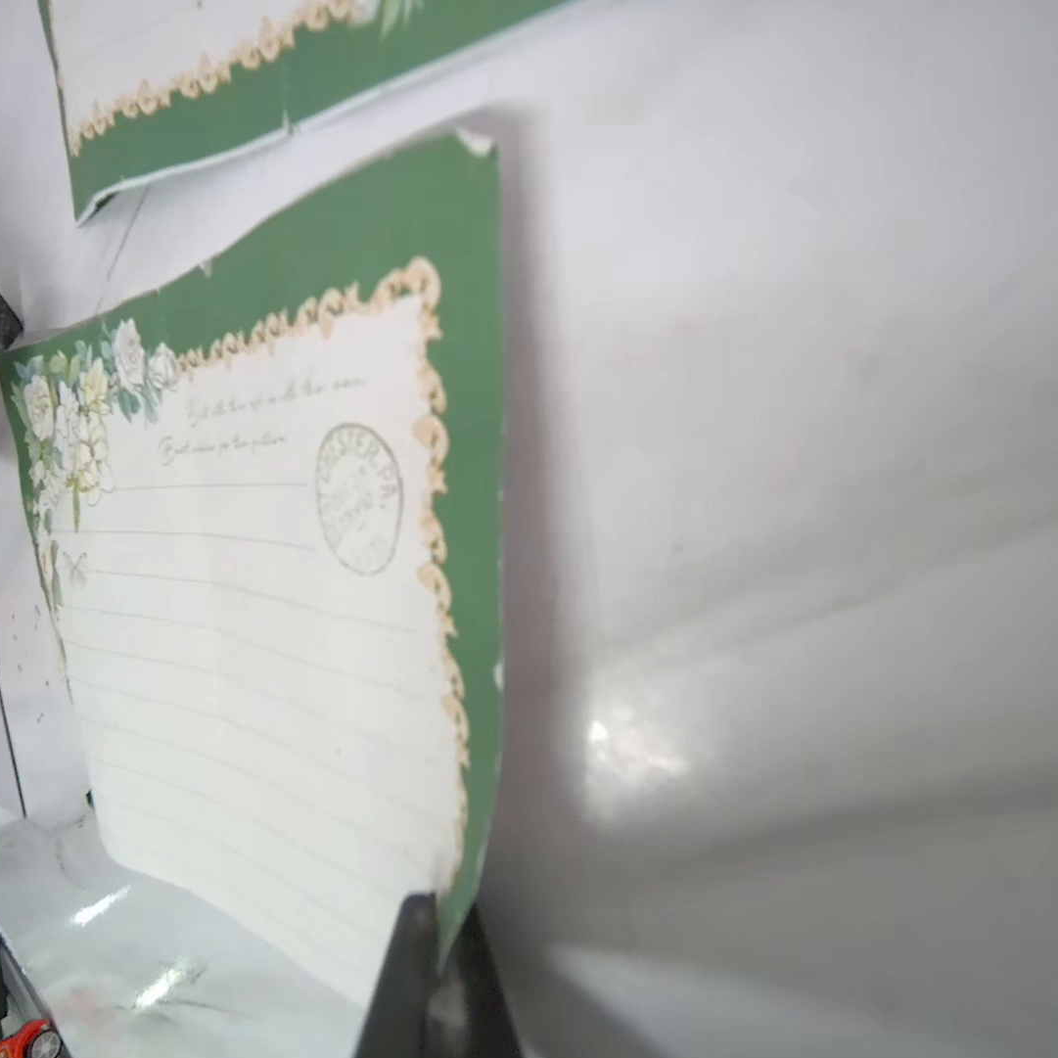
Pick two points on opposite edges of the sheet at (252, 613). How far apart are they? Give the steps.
Actual size ≈ 12.7 cm
Endpoints: (246, 237), (258, 934)
Size in pixels = √((258 - 246)² + (934 - 237)²) = 697 px
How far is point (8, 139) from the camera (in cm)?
16.7
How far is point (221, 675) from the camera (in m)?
0.130
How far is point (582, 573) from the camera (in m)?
0.074
